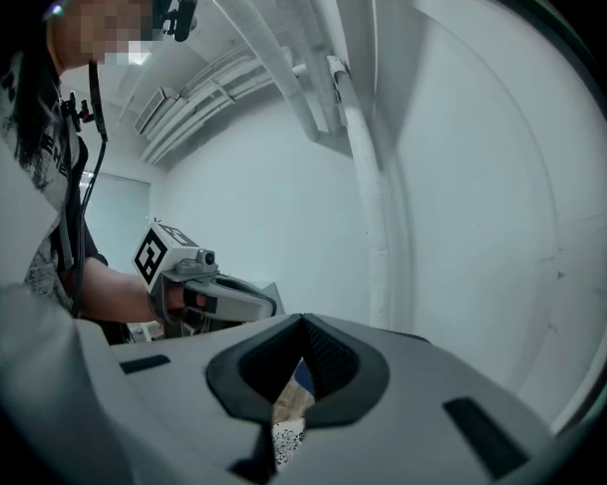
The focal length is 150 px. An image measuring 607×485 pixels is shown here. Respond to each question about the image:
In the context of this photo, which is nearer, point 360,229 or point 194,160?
point 360,229

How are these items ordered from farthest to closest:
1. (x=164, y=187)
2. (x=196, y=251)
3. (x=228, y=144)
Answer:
(x=164, y=187) > (x=228, y=144) > (x=196, y=251)

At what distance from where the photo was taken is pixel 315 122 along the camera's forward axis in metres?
1.042

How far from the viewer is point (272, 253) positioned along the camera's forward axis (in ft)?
4.419

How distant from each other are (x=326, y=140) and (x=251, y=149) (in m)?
0.793

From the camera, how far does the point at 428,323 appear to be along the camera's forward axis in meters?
0.502

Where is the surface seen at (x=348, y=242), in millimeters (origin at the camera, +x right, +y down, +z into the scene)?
(348, 0, 1141)

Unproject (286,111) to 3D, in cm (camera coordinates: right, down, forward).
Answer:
(-16.9, -137.2, 127.1)

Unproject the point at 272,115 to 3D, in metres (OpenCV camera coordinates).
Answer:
(-0.326, -1.378, 1.321)

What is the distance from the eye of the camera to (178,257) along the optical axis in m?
0.148

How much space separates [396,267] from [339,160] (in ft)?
3.027

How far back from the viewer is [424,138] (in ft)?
1.256

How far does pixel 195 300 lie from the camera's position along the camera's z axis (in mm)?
138

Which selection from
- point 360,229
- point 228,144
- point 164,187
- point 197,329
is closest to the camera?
point 197,329

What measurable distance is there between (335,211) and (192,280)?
1.122 m

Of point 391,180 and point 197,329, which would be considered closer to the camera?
point 197,329

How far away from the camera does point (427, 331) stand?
49.9cm

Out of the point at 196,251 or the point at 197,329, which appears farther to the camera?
the point at 196,251

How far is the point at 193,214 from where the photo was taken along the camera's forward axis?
1.719 meters

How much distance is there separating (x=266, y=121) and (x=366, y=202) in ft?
4.958

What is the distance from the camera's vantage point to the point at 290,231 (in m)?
1.285

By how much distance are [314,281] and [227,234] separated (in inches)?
40.78

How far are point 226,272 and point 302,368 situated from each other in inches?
56.08
